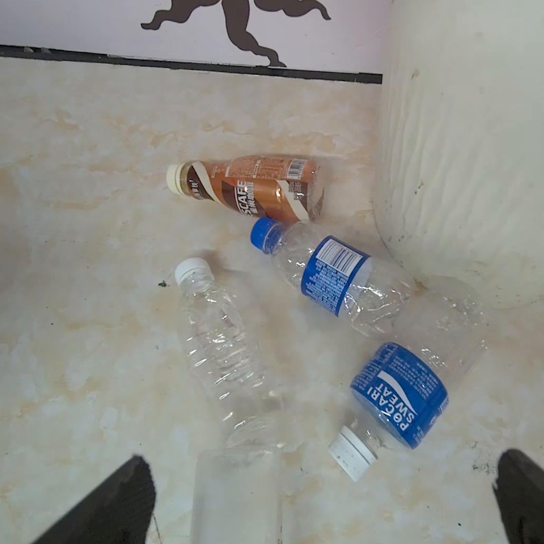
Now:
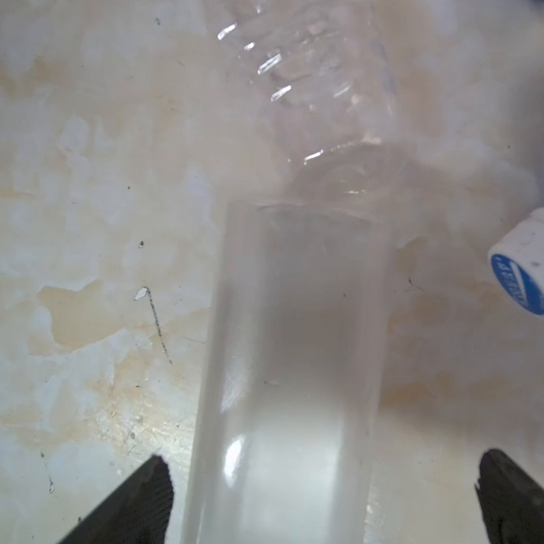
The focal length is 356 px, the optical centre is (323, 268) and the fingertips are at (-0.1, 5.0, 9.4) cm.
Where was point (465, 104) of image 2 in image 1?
[317, 365]
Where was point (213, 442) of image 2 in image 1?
out of view
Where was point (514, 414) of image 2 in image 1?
[369, 541]
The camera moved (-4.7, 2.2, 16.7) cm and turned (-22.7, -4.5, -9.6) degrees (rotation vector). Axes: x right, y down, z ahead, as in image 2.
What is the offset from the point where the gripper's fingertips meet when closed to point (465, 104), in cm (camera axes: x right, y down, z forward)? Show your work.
Same point in image 1: (317, 365)
Lens distortion: small
Without the rotation = (317, 365) rotated by (22.7, 4.5, 9.6) degrees = (341, 222)
Parallax in x = 341 - 465 = -124 px
Pixels from centre = 341 - 323 = 18 px
Depth = (focal length * move right - pixels from centre * move ahead) / parallax = (356 * (-4.7) - 18 * 16.7) / (-124) = (-1673.2 - 300.6) / (-124) = -1973.8 / (-124) = 15.9 cm
Right of the camera ~ 6.4 cm
Down from the camera ~ -6.9 cm
Offset = (right, down, depth) - fingertips = (6.4, -6.9, 15.9) - (-0.1, 5.0, 9.4) = (6.5, -11.9, 6.5) cm
Between the fingers? no
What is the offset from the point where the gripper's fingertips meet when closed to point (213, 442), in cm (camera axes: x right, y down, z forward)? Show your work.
Same point in image 1: out of view, so can't triangulate
Depth ~ 15.9 cm
Right of the camera ~ -4.9 cm
Down from the camera ~ 7.3 cm
Offset = (right, down, depth) - fingertips = (-4.9, 7.3, 15.9) - (-0.1, 5.0, 9.4) = (-4.8, 2.3, 6.5) cm
Between the fingers? no
